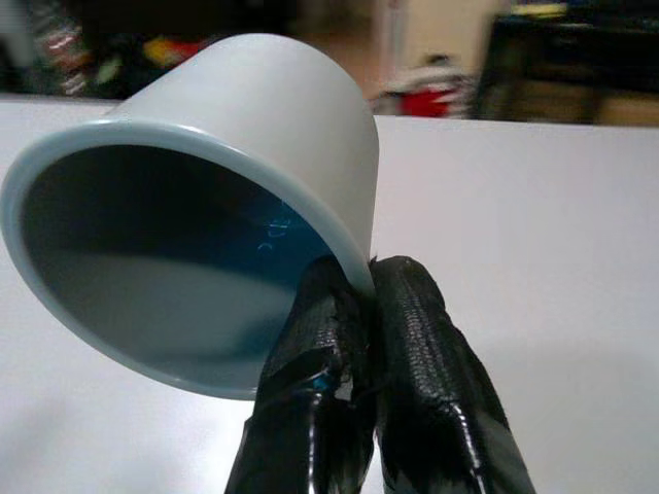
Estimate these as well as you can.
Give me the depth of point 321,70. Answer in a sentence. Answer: The camera is separated from point 321,70 by 11.6 cm.
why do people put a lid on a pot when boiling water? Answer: a lid keeps the heat in, so the water boils faster.
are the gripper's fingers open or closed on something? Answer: closed on a rim
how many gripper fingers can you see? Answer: there are two gripper fingers in view.
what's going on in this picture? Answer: a gripper with black fingers is holding a pale cup by its rim, tilted over a white table, with a blurry room behind it.
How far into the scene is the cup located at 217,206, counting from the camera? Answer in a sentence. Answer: In this image, the depth of the cup located at 217,206 is roughly 14.8 cm.
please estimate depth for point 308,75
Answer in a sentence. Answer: In camera coordinates, point 308,75 has a depth of 10.9 cm.
